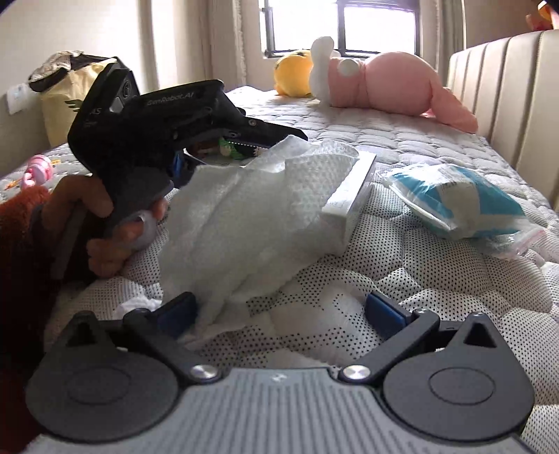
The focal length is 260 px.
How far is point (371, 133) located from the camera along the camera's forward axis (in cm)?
44.6

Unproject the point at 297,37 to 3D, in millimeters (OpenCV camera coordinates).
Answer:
(156, -1724, 1785)

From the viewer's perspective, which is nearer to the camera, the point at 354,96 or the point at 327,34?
the point at 354,96

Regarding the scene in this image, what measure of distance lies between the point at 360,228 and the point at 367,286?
5.6 cm

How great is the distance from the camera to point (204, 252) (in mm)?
129

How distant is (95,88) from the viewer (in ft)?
0.47

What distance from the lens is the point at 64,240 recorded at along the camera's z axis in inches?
5.38

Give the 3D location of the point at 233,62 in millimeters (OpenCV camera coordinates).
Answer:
(-408, -1544, 1928)

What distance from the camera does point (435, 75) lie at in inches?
20.30

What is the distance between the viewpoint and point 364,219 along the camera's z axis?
206 millimetres

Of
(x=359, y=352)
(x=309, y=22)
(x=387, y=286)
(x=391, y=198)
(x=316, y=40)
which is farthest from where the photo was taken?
(x=309, y=22)

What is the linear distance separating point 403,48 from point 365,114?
1.67 meters

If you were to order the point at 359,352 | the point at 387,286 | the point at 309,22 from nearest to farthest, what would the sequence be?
the point at 359,352, the point at 387,286, the point at 309,22

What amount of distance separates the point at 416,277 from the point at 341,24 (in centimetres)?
229.8

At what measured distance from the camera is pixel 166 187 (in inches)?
7.14

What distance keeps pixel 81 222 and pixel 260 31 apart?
242.7 centimetres

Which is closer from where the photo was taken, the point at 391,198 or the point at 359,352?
the point at 359,352

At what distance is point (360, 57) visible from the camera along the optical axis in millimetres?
1663

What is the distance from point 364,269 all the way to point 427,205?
0.214 feet

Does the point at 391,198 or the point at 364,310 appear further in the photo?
the point at 391,198

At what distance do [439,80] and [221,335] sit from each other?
30.74 inches

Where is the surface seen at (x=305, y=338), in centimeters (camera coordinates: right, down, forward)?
(1.3, 5.1, 12.1)

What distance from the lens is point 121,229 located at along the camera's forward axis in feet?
0.52
